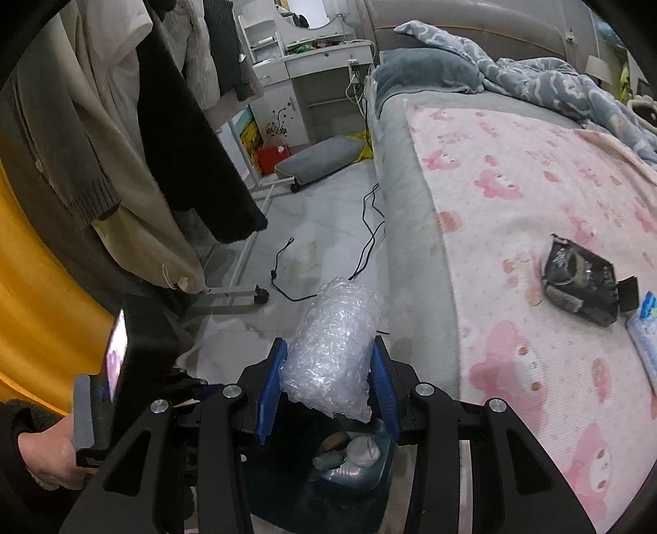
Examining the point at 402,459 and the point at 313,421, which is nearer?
the point at 402,459

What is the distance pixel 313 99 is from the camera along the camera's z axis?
135.7cm

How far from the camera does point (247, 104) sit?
2.529 feet

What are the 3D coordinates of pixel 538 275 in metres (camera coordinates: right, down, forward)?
(0.151, -0.001, 0.135)

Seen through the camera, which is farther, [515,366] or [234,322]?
[234,322]

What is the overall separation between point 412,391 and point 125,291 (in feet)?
2.117

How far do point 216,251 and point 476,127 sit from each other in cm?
99.7

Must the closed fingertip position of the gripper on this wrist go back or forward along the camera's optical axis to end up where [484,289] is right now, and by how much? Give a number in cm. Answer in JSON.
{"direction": "forward", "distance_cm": 2.2}

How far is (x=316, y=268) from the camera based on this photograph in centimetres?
81.3

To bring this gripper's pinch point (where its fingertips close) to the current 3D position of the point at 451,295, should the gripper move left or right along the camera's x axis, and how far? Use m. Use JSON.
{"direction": "right", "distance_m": 0.088}

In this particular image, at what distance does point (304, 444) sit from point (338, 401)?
1.484ft

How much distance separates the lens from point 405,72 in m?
0.632

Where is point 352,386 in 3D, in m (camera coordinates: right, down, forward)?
(0.010, 0.047, 0.102)

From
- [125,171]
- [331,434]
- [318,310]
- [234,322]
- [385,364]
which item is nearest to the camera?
[385,364]

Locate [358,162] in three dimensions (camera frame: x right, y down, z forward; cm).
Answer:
(16.0, -61.2, 124.4)

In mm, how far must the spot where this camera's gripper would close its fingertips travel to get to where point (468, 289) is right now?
105

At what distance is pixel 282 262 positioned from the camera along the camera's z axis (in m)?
0.865

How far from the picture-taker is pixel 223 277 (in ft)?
2.871

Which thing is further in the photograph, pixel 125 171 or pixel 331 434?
pixel 331 434

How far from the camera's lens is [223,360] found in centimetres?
66.3

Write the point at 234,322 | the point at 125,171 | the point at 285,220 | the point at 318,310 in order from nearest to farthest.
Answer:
the point at 318,310 → the point at 125,171 → the point at 234,322 → the point at 285,220

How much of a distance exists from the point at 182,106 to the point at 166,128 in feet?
0.181

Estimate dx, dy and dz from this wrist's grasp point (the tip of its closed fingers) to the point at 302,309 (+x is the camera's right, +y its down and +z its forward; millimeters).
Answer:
(-76, 57, 589)

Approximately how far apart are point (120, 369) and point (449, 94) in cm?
88.0

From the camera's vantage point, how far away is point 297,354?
0.106m

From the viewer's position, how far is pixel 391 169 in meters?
0.466

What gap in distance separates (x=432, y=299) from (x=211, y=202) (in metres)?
0.460
